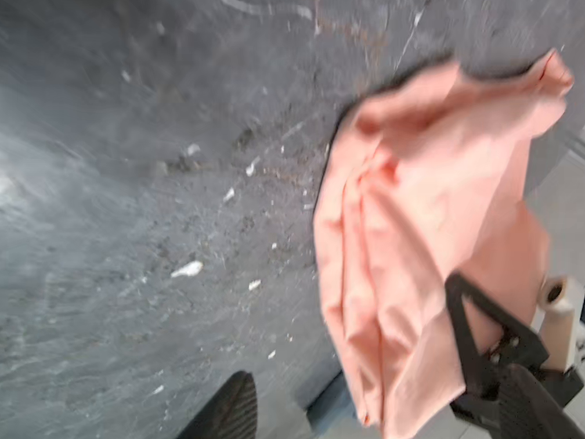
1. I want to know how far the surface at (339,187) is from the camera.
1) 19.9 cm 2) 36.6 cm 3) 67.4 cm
1
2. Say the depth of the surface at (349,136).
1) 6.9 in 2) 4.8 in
1
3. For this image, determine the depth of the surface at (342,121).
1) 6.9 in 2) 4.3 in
1
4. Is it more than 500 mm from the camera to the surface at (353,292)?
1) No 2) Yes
1
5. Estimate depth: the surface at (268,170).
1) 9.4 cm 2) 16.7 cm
2
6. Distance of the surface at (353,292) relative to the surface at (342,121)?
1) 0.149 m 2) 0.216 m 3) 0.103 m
3
